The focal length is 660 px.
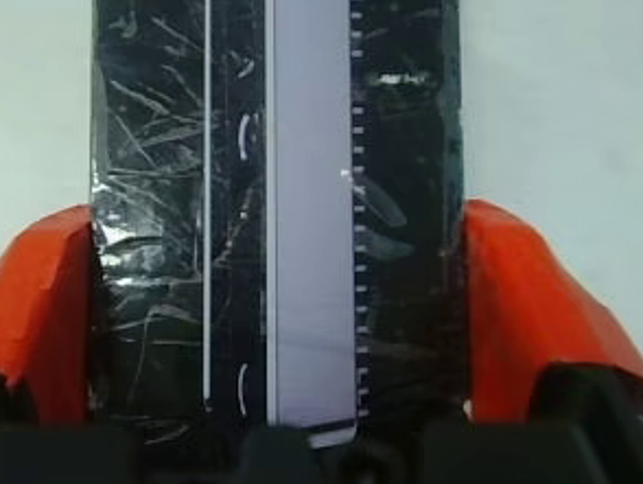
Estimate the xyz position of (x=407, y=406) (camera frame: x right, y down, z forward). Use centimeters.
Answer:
(1.4, 2.7, 10.9)

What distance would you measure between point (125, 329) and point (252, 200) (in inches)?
1.21

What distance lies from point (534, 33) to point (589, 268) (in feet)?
0.260

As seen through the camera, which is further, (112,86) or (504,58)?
(504,58)

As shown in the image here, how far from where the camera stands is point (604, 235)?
177 millimetres

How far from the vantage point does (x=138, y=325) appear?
0.358 ft

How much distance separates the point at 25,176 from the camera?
0.148 m

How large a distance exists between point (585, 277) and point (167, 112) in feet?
0.364

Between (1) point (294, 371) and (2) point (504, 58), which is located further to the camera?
(2) point (504, 58)

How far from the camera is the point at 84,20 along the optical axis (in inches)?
6.81

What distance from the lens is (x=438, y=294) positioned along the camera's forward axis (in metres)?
0.115

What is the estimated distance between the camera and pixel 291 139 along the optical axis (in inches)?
4.58

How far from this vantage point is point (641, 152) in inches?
7.64

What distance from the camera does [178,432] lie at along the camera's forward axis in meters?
0.105

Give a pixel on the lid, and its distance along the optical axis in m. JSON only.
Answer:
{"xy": [272, 58], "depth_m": 0.119}

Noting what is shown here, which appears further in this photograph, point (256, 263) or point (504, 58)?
point (504, 58)

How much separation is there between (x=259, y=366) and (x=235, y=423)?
1.0 centimetres

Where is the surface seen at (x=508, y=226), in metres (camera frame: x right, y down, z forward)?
(0.032, -0.002, 0.115)
